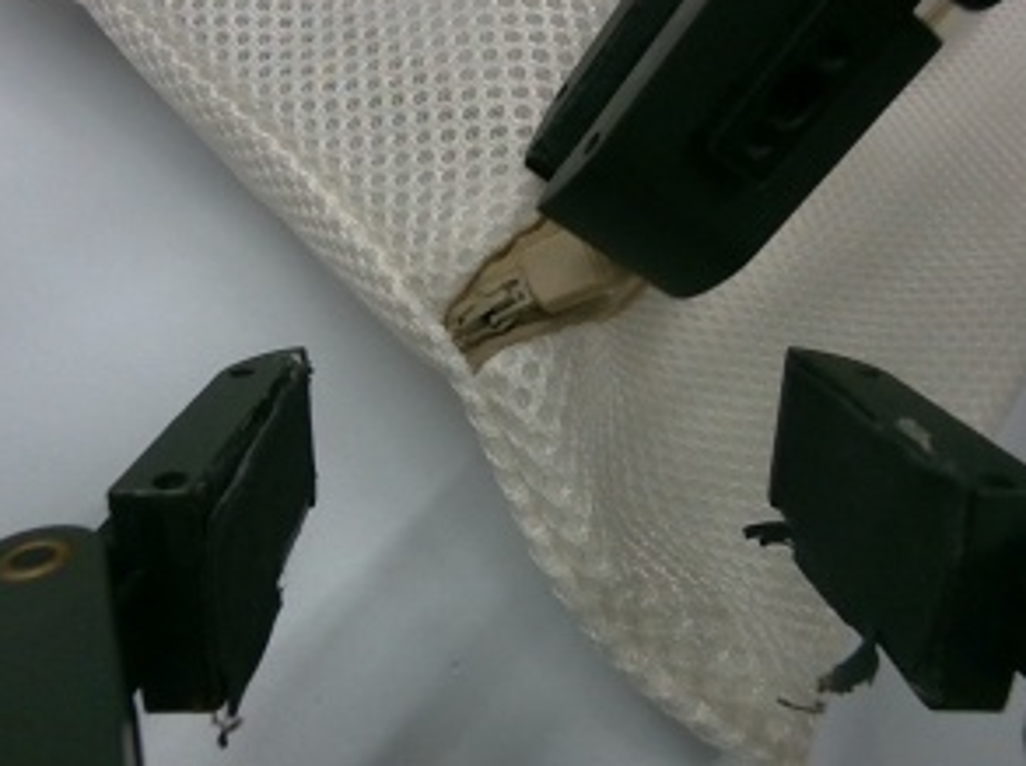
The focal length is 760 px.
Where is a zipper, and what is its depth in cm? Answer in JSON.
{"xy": [544, 285], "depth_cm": 10.7}
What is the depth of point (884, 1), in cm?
7.7
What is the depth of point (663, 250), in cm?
9.3
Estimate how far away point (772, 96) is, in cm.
8.3
